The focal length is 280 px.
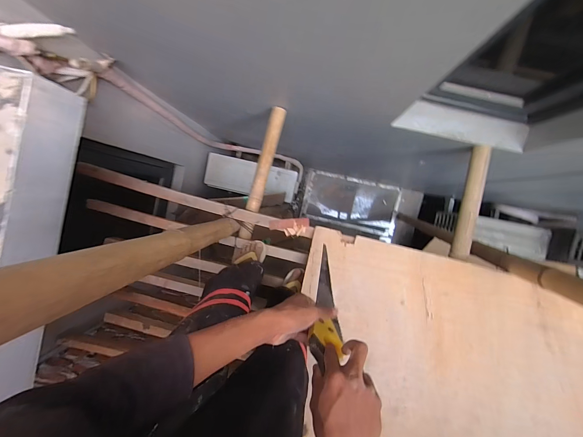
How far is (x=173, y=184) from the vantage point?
6.615ft

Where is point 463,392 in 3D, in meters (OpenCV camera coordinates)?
(0.521, 0.526, 0.860)

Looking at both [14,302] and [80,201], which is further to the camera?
[80,201]

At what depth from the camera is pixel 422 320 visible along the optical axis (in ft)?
3.113

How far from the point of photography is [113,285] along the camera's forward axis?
38.2 centimetres

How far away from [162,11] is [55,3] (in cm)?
32.9

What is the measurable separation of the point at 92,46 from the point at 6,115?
64.0 centimetres

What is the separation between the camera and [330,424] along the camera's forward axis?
0.308m

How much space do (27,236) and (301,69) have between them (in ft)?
8.400

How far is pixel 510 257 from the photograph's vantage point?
3.413 ft

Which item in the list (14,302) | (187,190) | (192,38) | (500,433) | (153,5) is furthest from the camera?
(187,190)

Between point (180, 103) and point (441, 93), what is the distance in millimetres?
1106

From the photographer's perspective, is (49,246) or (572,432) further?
(572,432)

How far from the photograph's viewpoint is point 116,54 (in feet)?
3.415

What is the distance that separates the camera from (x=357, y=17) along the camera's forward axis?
232.0cm

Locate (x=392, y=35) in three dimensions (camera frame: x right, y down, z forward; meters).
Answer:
(0.811, -1.470, 2.270)

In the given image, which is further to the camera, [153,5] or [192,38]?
[192,38]

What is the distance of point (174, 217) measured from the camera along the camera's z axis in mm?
2055

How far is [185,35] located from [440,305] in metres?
1.390

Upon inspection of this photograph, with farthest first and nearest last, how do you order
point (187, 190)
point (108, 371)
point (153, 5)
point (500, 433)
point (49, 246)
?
point (187, 190), point (153, 5), point (500, 433), point (49, 246), point (108, 371)

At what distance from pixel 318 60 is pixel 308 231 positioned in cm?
209.5

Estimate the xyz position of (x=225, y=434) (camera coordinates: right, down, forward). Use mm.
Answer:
(-108, 351, 460)

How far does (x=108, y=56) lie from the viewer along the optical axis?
101.7 centimetres
